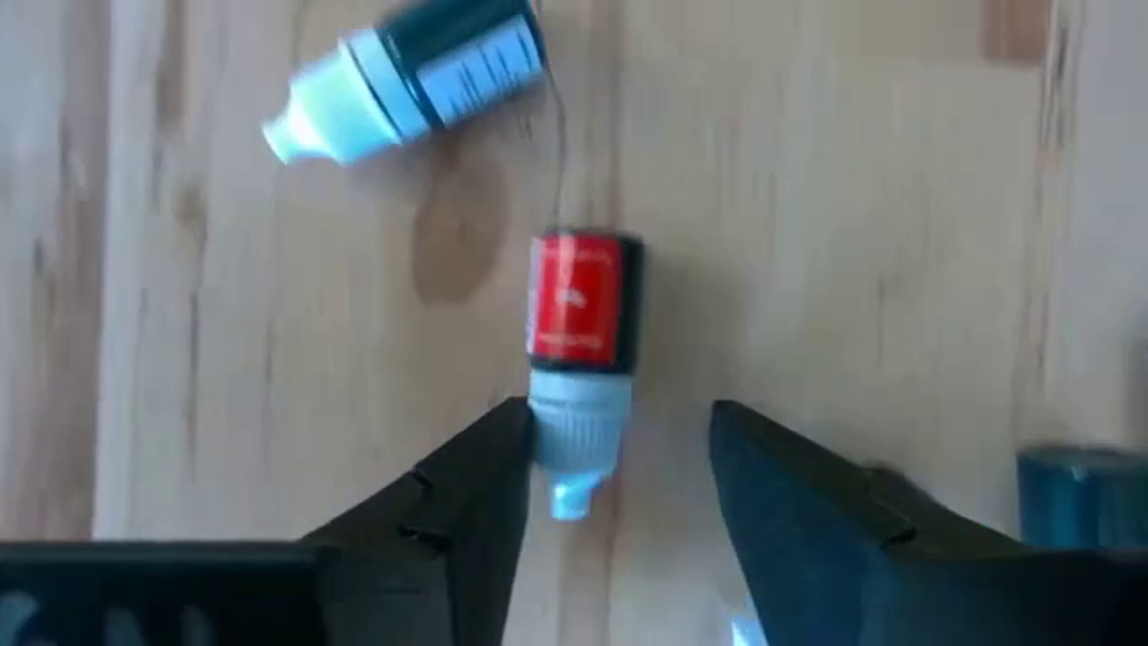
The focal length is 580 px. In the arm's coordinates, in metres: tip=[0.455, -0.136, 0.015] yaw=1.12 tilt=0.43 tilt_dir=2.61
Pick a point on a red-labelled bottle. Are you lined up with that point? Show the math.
Red-labelled bottle: at (578, 313)
Going straight down, the gripper lands at: (632, 428)
Gap right in the picture: about -0.010 m
Gap up in the picture: about 0.019 m
Picture right, in the arm's axes = (cos(yaw), sin(yaw)) = (cos(1.12), sin(1.12)) = (0.436, 0.900)
Picture up, in the arm's axes = (-sin(yaw), cos(yaw)) = (-0.900, 0.436)
Move = gap right * picture right + gap up * picture up = -0.010 * (0.436, 0.900) + 0.019 * (-0.900, 0.436) = (-0.021, -0.001) m
New position = tip + move = (0.455, -0.136) + (-0.021, -0.001) = (0.434, -0.137) m
Distance to move = sqrt((-0.021)^2 + (-0.001)^2) = 0.021 m
Lined up (within 0.02 m)? 0.021 >= 0.02, so no
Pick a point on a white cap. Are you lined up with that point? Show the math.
White cap: at (341, 106)
Going straight down, the gripper lands at: (632, 428)
Gap right in the picture: about -0.047 m
Gap up in the picture: about 0.052 m
Picture right, in the arm's axes = (cos(yaw), sin(yaw)) = (cos(1.12), sin(1.12)) = (0.436, 0.900)
Picture up, in the arm's axes = (-sin(yaw), cos(yaw)) = (-0.900, 0.436)
Move = gap right * picture right + gap up * picture up = -0.047 * (0.436, 0.900) + 0.052 * (-0.900, 0.436) = (-0.067, -0.020) m
New position = tip + move = (0.455, -0.136) + (-0.067, -0.020) = (0.388, -0.156) m
Distance to move = sqrt((-0.067)^2 + (-0.020)^2) = 0.070 m
Lined up (within 0.02 m)? 0.070 >= 0.02, so no
